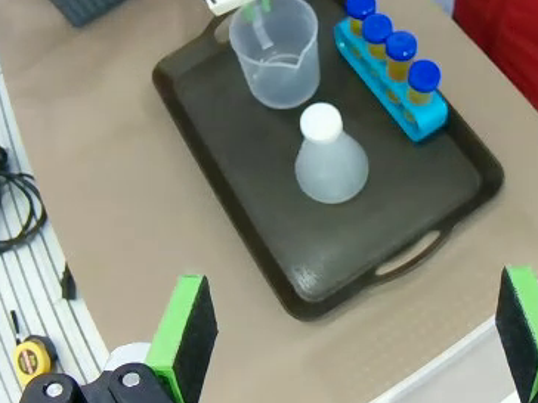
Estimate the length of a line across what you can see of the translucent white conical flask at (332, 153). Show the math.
Real size ≈ 7.2 cm
Opposite edges: (299, 153), (365, 153)
Size in the image = 365 - 299 = 66 px
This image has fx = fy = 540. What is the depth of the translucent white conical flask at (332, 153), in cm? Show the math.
Depth = focal length * real size / size in the image = 540 * 7.2 / 66 = 58.9 cm
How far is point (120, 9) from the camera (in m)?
0.760
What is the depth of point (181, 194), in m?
0.630
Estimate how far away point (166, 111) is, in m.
0.679
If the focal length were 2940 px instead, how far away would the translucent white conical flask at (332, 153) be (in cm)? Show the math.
Depth = focal length * real size / size in the image = 2940 * 7.2 / 66 = 320.7 cm
